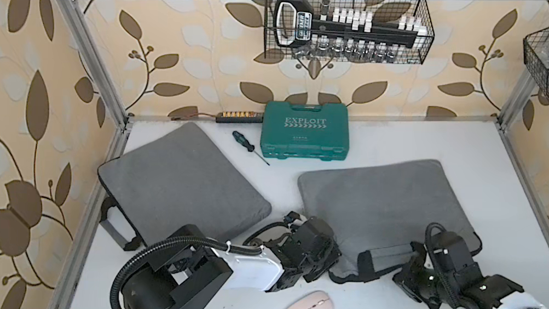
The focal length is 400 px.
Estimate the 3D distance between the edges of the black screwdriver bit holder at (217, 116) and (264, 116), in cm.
14.2
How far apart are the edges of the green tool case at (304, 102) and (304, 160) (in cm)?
20.9
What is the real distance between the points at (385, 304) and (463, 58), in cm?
68.1
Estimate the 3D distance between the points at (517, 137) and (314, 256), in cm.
85.5
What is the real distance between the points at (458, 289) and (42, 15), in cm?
101.1
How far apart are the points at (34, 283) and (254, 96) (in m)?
0.725
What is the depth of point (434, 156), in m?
1.178
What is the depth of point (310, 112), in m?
1.189
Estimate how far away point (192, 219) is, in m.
0.972
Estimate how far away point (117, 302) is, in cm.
48.0
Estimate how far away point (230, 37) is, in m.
1.049
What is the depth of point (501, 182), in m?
1.085
